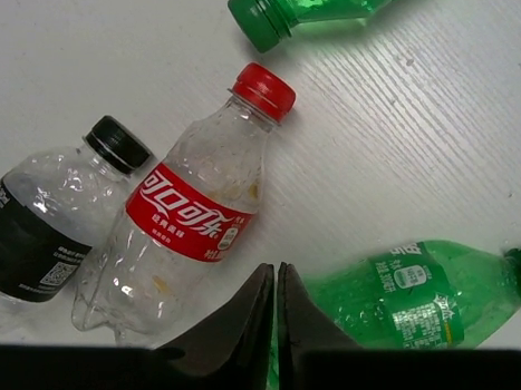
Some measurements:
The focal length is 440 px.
Q: If this photo were mirrored horizontally, which would appear on the left, the crumpled red-capped bottle at pixel [189, 225] or the black-capped bottle at pixel [32, 232]?
A: the crumpled red-capped bottle
Q: To keep the green bottle at pixel [417, 292] from colliding with the crumpled red-capped bottle at pixel [189, 225], which sideways direction in the image should it not be moved, left or right?
A: left
Q: Which of the gripper's sides, right or left, faces the green bottle at pixel [417, 292] from the wrist camera's view?
A: right
Q: Scrolling through this picture from its lower end, which of the crumpled red-capped bottle at pixel [189, 225] or the green bottle at pixel [417, 292] do you come across first?
A: the green bottle
Q: Viewed upside down, would the green bottle at pixel [417, 292] look lower in the photo than the crumpled red-capped bottle at pixel [189, 225]?
A: no
Q: Would the black-capped bottle at pixel [32, 232] appear on the left or right if this photo were shown unmirrored?
A: left
